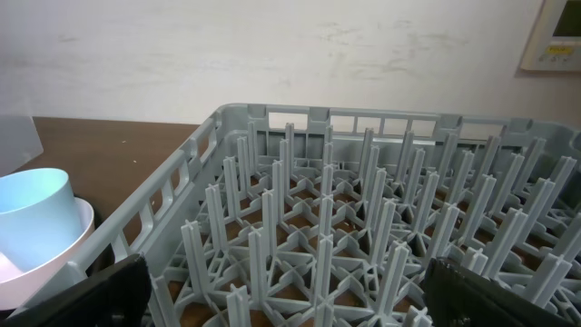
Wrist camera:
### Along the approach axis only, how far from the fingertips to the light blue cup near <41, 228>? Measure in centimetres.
14.0 centimetres

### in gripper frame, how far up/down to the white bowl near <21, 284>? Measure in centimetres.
down by 11.8 centimetres

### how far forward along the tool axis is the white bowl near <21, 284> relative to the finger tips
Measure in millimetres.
103 millimetres

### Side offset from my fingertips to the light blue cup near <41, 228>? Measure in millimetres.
left by 221 millimetres

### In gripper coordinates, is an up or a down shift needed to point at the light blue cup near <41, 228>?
down

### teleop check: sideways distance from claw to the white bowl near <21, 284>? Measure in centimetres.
left by 21.8 centimetres

